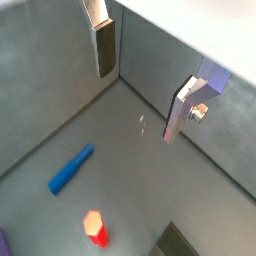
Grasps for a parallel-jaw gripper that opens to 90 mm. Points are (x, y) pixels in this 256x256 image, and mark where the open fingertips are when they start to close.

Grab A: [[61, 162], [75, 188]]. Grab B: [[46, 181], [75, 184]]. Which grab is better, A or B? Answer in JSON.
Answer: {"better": "A", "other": "slips"}

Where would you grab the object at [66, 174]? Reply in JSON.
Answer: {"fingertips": [[61, 163], [81, 179]]}

